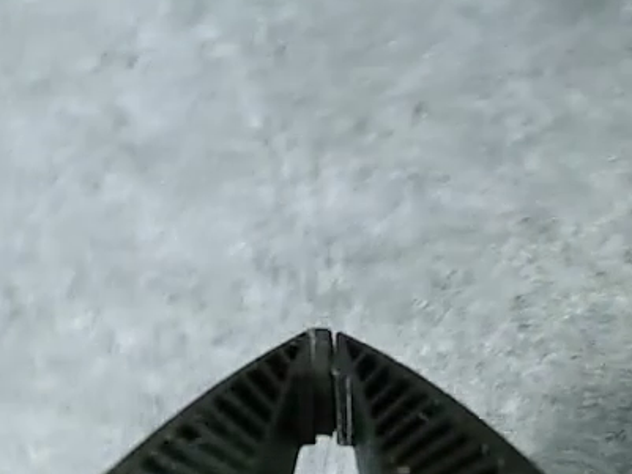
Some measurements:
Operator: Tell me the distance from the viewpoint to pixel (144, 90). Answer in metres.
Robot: 0.230 metres
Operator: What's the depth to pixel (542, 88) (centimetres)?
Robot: 21.4 centimetres
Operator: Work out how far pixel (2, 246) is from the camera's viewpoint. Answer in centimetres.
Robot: 25.3 centimetres
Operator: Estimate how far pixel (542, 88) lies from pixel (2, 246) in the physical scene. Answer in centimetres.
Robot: 18.7 centimetres
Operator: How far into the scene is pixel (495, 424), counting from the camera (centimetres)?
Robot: 25.2 centimetres
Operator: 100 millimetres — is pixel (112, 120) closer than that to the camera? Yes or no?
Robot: no
